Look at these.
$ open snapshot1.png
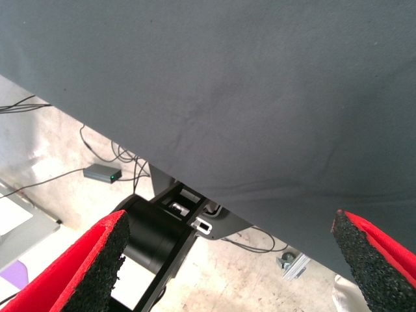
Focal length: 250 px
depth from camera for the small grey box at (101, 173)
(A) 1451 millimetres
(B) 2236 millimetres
A
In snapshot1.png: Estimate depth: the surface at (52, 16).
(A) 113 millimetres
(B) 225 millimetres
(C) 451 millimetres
B
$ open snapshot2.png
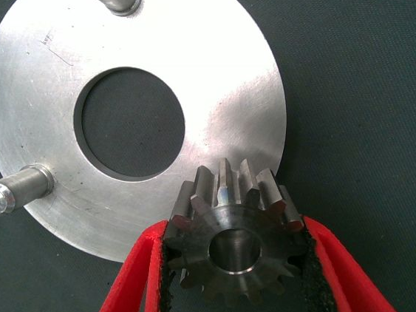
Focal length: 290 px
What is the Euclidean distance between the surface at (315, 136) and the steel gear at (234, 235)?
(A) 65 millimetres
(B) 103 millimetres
A
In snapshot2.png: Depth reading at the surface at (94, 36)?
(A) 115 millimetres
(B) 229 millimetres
A
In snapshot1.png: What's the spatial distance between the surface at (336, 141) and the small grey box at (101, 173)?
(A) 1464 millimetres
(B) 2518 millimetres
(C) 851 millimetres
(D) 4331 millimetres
A
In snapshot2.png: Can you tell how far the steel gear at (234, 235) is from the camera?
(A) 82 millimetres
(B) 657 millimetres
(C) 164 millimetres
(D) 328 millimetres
A
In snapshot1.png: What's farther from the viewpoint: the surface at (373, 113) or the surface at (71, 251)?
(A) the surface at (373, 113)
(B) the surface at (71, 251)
A
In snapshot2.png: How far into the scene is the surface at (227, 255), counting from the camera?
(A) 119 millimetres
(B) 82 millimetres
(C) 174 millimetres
B
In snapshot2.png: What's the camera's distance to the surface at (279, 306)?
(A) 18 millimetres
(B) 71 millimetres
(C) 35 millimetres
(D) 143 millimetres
D
